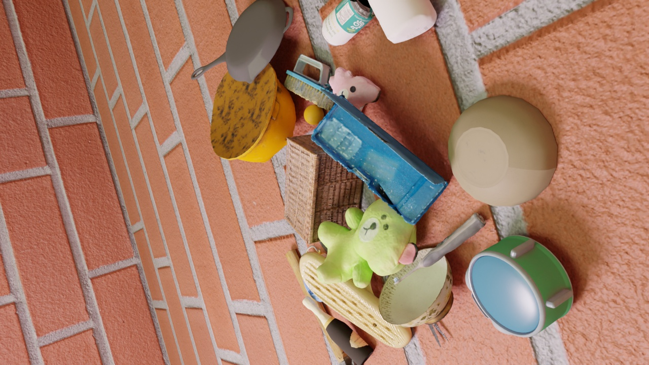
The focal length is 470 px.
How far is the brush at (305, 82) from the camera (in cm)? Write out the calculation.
Edge pixels: (286, 77), (333, 103)
Physical size across the view ≈ 10.4 cm
Size in the image = √((333 − 286)² + (103 − 77)²) = 54 px
Depth = focal length × physical size ÷ size in the image = 470 × 10.4 ÷ 54 = 90.5 cm
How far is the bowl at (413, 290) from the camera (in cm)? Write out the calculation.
Edge pixels: (419, 250), (419, 325)
Physical size across the view ≈ 12.2 cm
Size in the image = 325 − 250 = 75 px
Depth = focal length × physical size ÷ size in the image = 470 × 12.2 ÷ 75 = 76.5 cm
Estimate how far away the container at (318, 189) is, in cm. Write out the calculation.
Edge pixels: (310, 135), (310, 243)
Physical size across the view ≈ 21.0 cm
Size in the image = 243 − 135 = 108 px
Depth = focal length × physical size ÷ size in the image = 470 × 21.0 ÷ 108 = 91.4 cm
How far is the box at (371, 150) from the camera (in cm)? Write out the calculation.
Edge pixels: (324, 91), (443, 190)
Physical size across the view ≈ 24.0 cm
Size in the image = √((443 − 324)² + (190 − 91)²) = 155 px
Depth = focal length × physical size ÷ size in the image = 470 × 24.0 ÷ 155 = 72.8 cm
